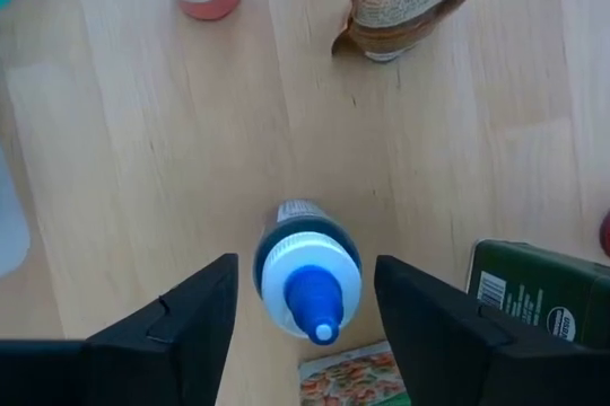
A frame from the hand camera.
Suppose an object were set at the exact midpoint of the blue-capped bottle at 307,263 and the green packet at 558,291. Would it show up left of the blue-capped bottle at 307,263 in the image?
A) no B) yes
A
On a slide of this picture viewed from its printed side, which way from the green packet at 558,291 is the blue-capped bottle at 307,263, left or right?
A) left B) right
A
